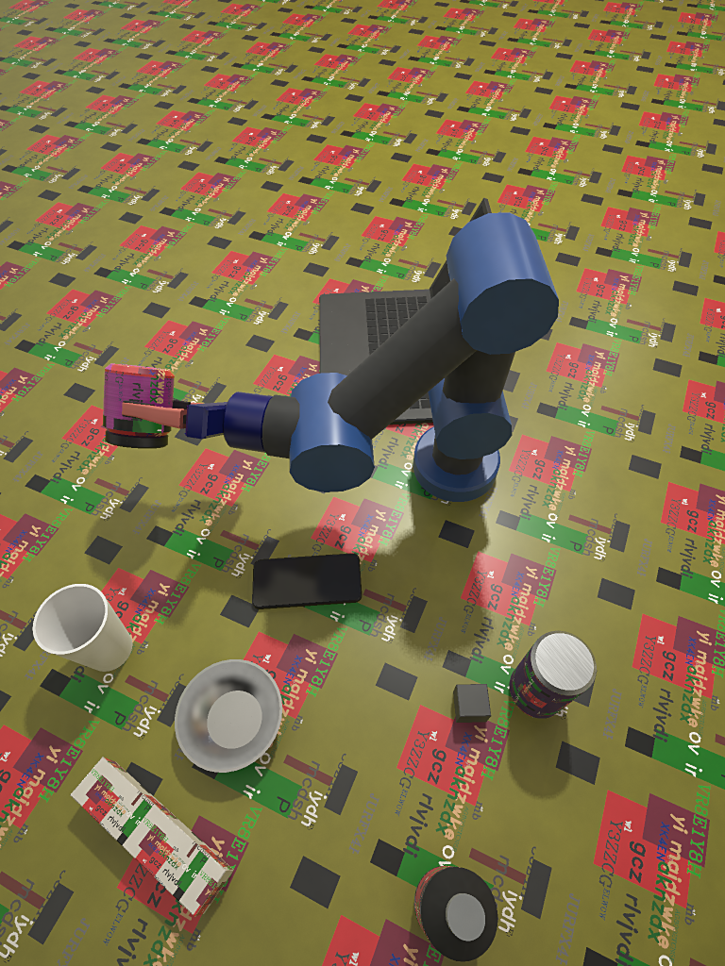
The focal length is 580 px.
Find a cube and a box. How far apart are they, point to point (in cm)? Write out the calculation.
Cube: pixel (471, 703), depth ≈ 65.6 cm
Box: pixel (153, 836), depth ≈ 58.7 cm
Difference across the image ≈ 35.1 cm
Depth difference = 65.6 − 58.7 = 6.9 cm
Distance = √(difference across the image² + depth difference²) = √(35.1² + 6.9²) = 35.8 cm
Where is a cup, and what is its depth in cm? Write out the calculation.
Position in the image: (78, 624)
Edges: (39, 607), (131, 641)
Apparent size = √((131 − 39)² + (641 − 607)²) = 98 px
Actual size ≈ 11.4 cm
Depth = focal length × actual size / apparent size = 580 × 11.4 / 98 = 67.5 cm
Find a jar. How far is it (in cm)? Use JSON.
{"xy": [140, 391], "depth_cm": 67.8}
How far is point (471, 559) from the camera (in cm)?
79.0
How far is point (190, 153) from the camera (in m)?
1.370
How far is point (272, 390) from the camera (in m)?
0.962
